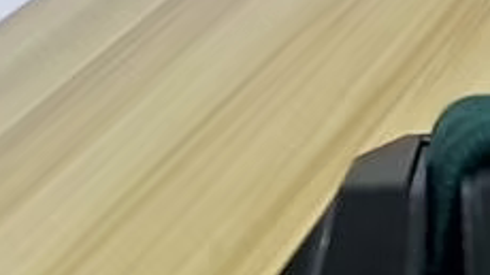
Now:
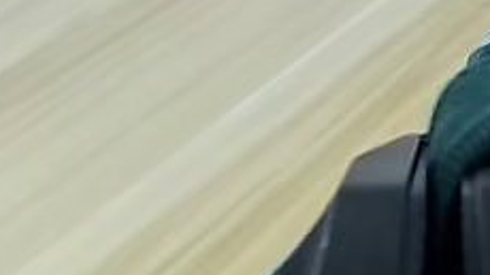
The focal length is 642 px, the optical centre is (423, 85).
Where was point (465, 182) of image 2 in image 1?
on the gripper
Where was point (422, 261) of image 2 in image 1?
on the gripper
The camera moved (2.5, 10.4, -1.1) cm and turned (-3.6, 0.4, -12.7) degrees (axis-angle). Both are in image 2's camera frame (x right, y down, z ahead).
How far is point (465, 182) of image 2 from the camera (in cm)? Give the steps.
In image 1: it moves with the camera, so can't triangulate
Estimated depth: about 7.9 cm
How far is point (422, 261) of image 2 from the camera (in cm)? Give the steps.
In image 1: it moves with the camera, so can't triangulate
Estimated depth: about 6.8 cm
